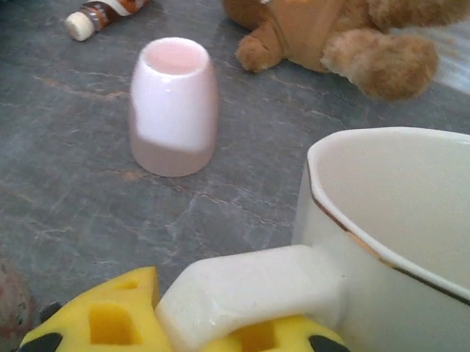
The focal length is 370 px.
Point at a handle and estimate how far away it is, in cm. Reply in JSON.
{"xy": [257, 290], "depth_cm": 6.9}
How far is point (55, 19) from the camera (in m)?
0.504
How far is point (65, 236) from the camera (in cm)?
29.7
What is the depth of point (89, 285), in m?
0.273
